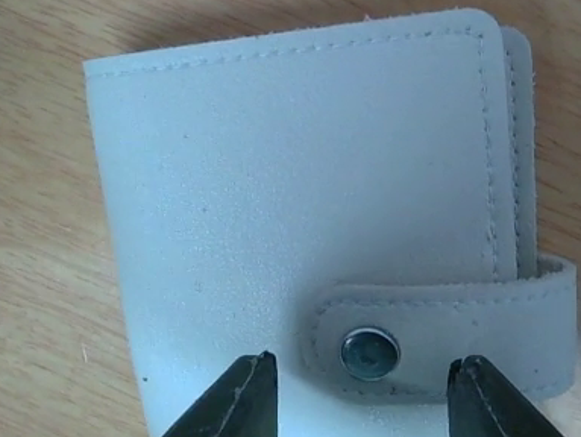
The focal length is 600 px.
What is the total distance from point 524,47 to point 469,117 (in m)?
0.017

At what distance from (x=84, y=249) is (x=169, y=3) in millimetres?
56

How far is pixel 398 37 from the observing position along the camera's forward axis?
0.088m

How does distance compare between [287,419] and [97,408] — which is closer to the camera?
[287,419]

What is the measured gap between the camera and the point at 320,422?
0.109 metres

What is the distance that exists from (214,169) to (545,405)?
7.9 centimetres

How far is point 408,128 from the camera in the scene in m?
0.091

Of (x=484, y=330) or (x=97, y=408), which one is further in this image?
(x=97, y=408)

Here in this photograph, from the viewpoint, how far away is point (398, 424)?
0.105 m

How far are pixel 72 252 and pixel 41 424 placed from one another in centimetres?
4.7

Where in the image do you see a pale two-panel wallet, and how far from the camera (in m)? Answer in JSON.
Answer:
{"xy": [317, 196], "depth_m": 0.097}

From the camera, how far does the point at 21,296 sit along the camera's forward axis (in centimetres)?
14.4

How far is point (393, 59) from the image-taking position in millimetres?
89

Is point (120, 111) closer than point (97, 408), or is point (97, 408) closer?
point (120, 111)

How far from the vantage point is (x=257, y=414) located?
0.293 ft

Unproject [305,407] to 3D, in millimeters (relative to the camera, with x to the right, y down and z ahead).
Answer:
(3, 33, 108)

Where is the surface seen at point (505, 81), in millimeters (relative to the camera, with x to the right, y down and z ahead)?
(33, -21, 87)

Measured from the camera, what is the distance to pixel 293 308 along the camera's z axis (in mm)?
103
